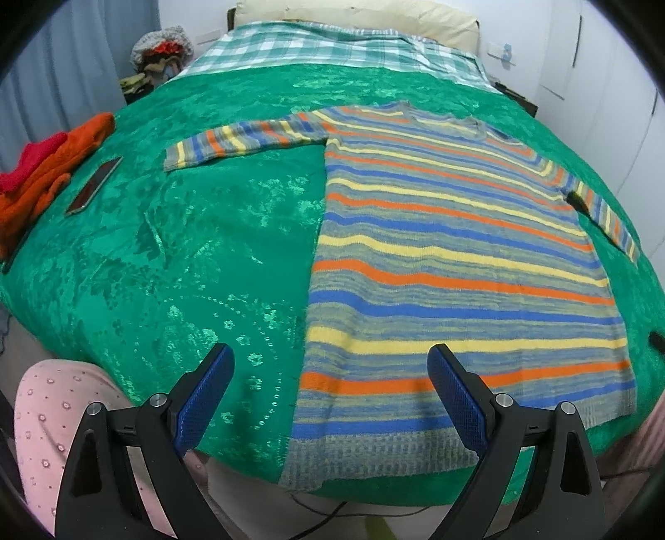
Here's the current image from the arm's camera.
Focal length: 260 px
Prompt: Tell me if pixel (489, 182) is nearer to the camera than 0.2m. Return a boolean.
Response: False

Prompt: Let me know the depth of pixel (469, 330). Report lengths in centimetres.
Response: Around 14.7cm.

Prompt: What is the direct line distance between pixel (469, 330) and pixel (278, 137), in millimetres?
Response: It's about 310mm.

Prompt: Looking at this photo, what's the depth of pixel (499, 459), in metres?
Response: It's about 0.041m away.

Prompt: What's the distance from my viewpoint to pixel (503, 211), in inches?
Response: About 8.7in.

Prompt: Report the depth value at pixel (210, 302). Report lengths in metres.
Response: I'd say 0.157m.

